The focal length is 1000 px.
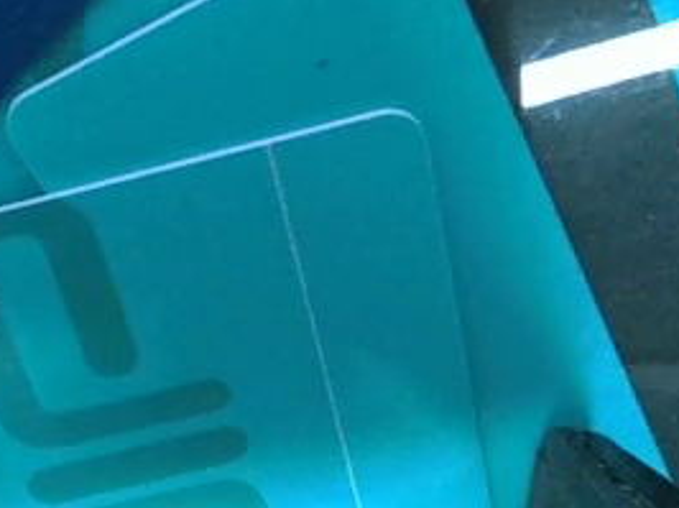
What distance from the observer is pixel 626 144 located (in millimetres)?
83

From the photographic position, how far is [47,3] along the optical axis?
0.231 ft

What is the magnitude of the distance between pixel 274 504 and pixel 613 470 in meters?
0.030

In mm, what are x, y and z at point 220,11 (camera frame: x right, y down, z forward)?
(-9, -18, 72)

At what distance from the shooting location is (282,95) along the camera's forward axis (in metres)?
0.076

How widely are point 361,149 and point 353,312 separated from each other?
0.015 metres

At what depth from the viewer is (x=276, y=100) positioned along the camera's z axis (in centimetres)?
7.6

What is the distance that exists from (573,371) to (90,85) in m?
0.050

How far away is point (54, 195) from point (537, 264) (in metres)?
0.041

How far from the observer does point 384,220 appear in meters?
0.083

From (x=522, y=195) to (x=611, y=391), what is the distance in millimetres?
23

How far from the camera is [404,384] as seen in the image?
0.091 meters

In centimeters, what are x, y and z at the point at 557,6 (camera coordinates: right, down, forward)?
(1.6, -1.9, 7.6)

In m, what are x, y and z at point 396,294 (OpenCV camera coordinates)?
(0.005, 0.003, 0.087)

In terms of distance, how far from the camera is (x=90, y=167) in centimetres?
7.7

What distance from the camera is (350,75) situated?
7.6 cm

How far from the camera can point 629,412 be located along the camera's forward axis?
98 mm
